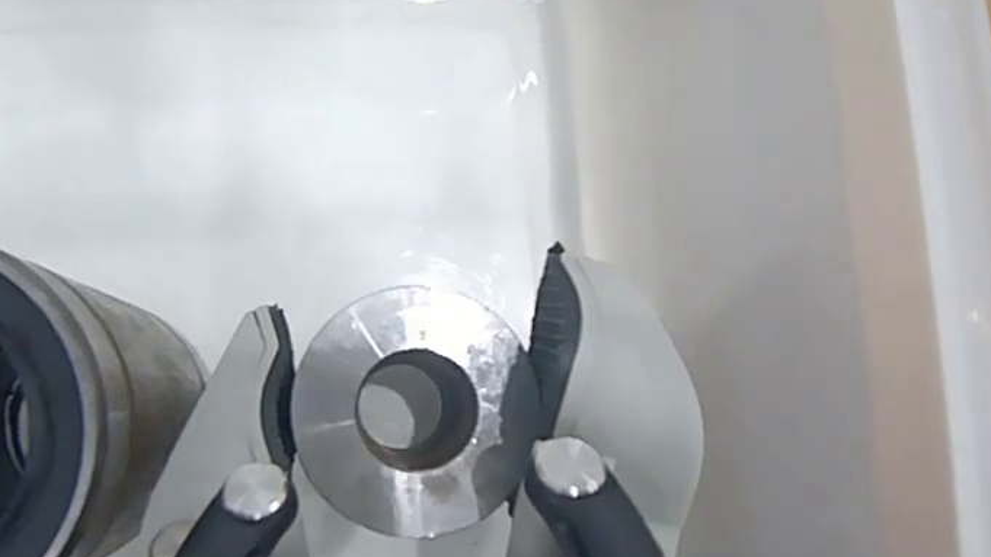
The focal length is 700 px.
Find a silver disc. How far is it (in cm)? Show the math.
Location: (412, 393)
Opposite edges: (414, 287), (414, 537)
Apparent span = 537 - 287 = 250 px
Real span: about 3.8 cm
Depth = focal length * real span / apparent span = 700 * 3.8 / 250 = 10.6 cm
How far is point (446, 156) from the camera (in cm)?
16.3
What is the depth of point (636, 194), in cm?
14.2
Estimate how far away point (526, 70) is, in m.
0.166
